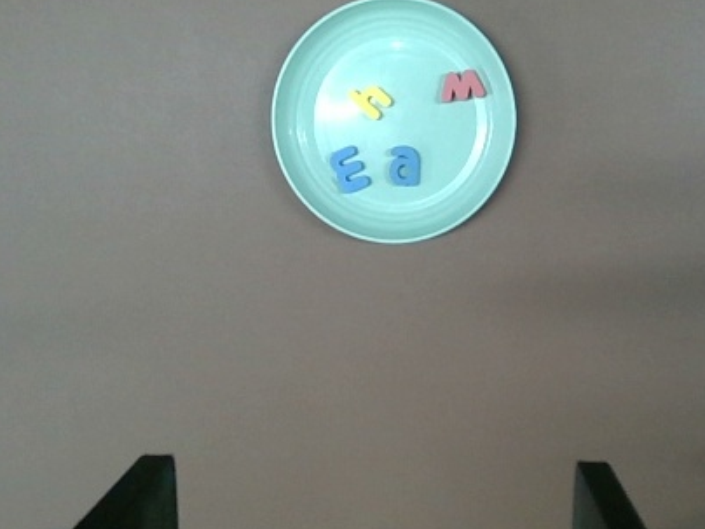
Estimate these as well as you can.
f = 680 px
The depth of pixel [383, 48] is 55.4 centimeters.
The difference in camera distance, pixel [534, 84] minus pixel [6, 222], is -8.5 centimeters.
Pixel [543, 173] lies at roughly 56.1 centimeters from the camera.
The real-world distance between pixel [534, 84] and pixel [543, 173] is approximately 7.5 centimeters.
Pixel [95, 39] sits 58.9 centimeters from the camera.
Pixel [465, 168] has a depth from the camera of 56.4 centimeters.
